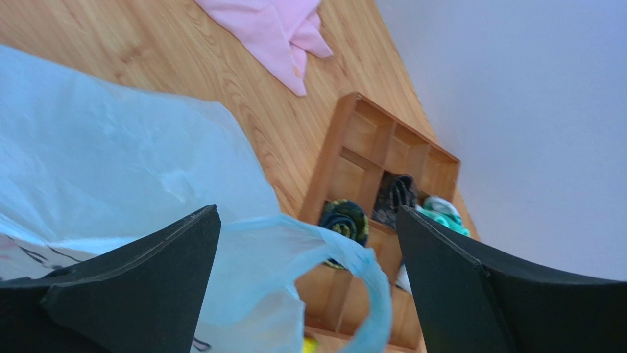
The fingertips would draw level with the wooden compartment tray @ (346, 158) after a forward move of 26.1 centimetres.
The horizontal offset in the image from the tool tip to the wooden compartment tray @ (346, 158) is 5.8 centimetres right.
